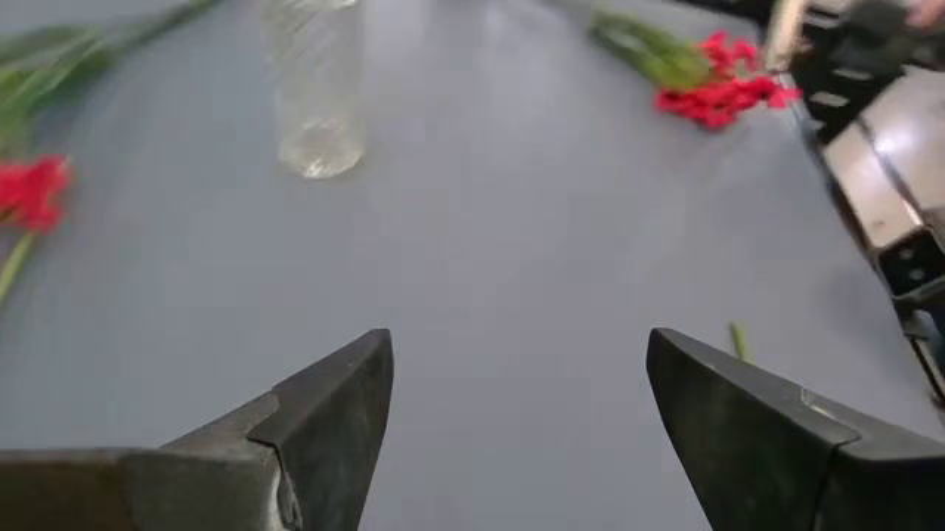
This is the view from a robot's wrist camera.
Horizontally, the green stem at [18, 255] is offset from the gripper to the left.
Relative to the camera, the green stem at [18, 255] sits at a depth of 0.242 m.
